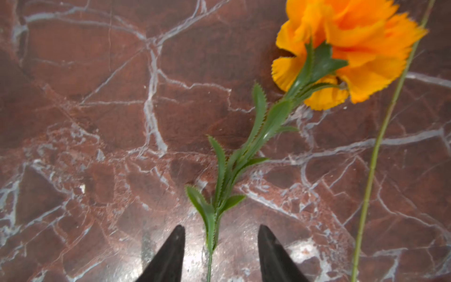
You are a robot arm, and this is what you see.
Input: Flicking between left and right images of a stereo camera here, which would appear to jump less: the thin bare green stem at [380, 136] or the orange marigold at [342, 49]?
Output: the thin bare green stem
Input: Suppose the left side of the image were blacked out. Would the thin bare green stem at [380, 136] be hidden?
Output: no
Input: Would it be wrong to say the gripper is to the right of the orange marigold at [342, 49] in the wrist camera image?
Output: yes
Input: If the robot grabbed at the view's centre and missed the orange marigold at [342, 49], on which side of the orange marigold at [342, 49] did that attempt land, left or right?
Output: left
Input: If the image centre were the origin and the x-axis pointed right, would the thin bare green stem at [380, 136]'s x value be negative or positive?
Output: positive
